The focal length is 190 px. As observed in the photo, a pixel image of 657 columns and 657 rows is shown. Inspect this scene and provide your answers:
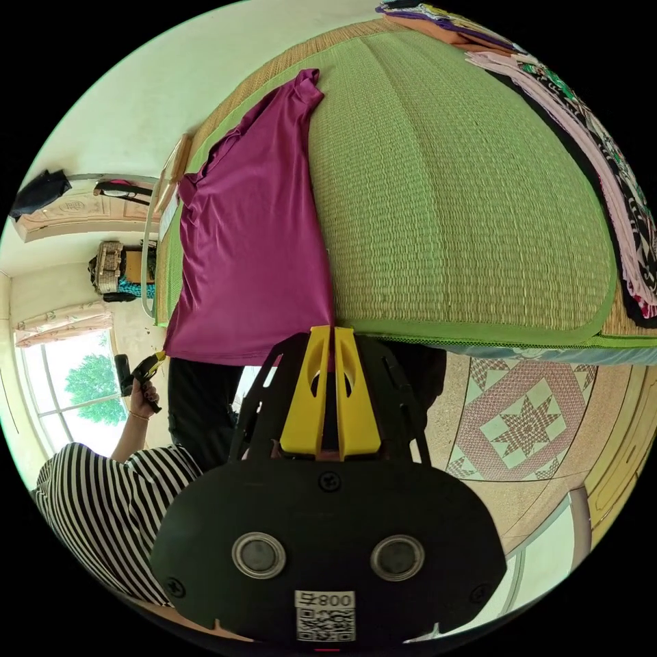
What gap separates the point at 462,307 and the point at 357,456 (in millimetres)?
161

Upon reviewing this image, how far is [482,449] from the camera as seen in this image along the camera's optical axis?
0.631 meters

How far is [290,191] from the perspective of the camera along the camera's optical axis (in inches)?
9.41

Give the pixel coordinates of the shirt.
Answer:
[247,247]

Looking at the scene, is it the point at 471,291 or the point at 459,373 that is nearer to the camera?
the point at 471,291

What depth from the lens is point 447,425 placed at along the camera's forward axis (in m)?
0.728

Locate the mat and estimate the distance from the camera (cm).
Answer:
(466,205), 13.8 cm

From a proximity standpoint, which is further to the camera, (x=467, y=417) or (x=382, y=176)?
(x=467, y=417)

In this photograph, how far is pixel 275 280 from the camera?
0.814ft

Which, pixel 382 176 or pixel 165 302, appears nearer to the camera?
pixel 382 176

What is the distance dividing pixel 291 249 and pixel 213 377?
0.477 meters

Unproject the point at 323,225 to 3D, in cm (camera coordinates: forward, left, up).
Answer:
(23.0, 1.1, 14.2)

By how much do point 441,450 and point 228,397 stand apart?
0.970m

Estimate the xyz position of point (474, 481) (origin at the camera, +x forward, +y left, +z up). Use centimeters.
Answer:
(64.8, -74.2, -76.5)

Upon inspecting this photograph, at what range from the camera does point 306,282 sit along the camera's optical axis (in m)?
0.229

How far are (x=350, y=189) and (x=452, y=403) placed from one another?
2.821 feet

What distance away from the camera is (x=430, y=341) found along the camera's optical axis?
0.172 meters

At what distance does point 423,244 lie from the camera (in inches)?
6.56

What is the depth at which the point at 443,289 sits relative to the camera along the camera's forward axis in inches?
6.26
